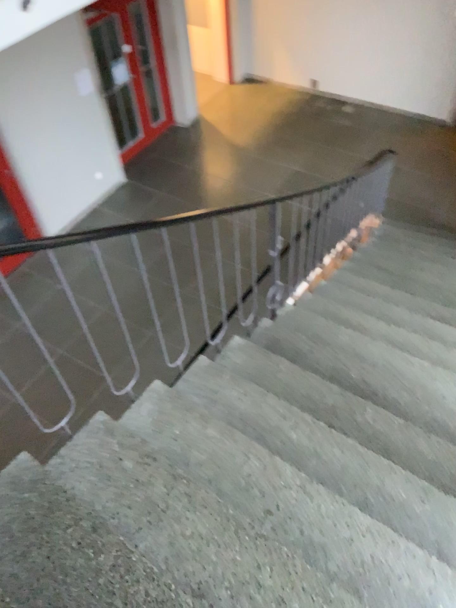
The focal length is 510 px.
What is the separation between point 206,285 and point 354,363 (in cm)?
112

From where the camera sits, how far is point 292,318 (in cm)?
318

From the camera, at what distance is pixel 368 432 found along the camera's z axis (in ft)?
7.66

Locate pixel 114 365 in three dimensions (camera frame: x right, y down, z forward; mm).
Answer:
(-427, 258, 1924)

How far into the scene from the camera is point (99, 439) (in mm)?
1881

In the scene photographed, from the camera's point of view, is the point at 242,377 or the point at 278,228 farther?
the point at 278,228

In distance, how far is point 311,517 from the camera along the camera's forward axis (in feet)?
5.93

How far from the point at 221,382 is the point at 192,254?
2.29 ft

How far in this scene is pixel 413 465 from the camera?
2197 millimetres

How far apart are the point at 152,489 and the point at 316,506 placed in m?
0.59

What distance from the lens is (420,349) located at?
3.21 m

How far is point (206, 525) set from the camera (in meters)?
1.66

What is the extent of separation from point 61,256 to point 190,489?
0.90 m

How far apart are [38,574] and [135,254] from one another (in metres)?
1.00

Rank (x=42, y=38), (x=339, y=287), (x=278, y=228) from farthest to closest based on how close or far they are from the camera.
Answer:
(x=339, y=287)
(x=278, y=228)
(x=42, y=38)

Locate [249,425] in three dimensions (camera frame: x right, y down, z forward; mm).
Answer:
(98, 559, 2232)

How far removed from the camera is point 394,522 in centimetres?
193

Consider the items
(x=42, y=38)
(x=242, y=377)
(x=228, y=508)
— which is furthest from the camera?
(x=242, y=377)

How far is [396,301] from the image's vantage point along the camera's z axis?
3873 millimetres

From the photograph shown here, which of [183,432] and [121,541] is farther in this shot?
[183,432]

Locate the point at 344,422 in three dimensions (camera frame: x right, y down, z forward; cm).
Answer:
(55, 59, 238)

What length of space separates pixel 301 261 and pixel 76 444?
1.89 metres

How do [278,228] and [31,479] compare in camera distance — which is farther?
[278,228]
